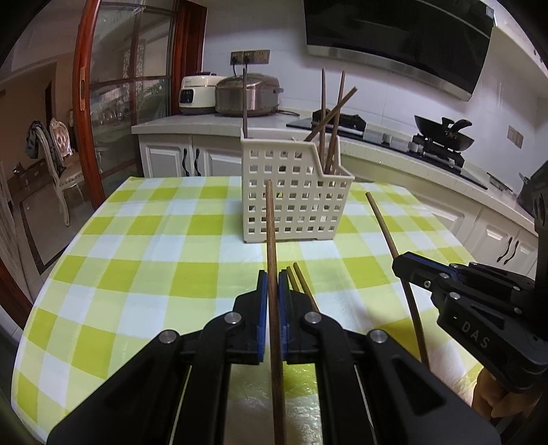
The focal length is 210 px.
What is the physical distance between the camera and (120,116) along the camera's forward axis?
819 millimetres

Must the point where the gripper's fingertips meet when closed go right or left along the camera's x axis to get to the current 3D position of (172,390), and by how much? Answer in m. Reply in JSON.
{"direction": "left", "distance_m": 0.033}

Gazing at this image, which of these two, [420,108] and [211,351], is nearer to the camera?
[211,351]

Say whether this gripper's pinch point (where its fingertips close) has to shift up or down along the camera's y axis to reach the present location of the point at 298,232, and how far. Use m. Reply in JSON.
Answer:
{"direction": "up", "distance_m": 0.024}

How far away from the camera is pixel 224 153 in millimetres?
732

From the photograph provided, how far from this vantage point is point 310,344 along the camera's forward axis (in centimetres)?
6.9

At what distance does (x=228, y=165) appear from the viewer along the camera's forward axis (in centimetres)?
75.3

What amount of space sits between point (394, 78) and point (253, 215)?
1.122m

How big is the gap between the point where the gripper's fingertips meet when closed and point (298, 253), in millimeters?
167

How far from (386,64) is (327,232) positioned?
100.0cm

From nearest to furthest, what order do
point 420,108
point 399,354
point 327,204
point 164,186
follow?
point 399,354
point 327,204
point 164,186
point 420,108

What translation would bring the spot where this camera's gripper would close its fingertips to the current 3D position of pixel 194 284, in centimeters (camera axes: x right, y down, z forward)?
(-9.2, 3.6, 10.1)

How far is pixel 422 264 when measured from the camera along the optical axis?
126 mm

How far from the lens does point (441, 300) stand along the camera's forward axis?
0.305 feet

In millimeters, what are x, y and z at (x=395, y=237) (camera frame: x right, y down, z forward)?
(224, 22, 342)

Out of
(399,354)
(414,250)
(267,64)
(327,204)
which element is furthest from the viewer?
(267,64)

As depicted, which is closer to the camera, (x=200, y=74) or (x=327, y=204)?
(x=327, y=204)

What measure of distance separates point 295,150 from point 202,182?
29.4 centimetres

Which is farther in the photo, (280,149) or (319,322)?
(280,149)

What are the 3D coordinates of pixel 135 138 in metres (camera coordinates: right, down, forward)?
(-0.825, -0.523, 0.992)

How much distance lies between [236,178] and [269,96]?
0.603 metres

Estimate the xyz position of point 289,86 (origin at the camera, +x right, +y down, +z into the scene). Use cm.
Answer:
(9.0, -78.3, 100.4)

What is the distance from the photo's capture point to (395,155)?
50.9cm

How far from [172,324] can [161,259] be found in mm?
104

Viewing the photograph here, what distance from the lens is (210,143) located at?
72.4 cm

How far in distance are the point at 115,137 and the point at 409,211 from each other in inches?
52.62

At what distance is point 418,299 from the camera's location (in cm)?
22.8
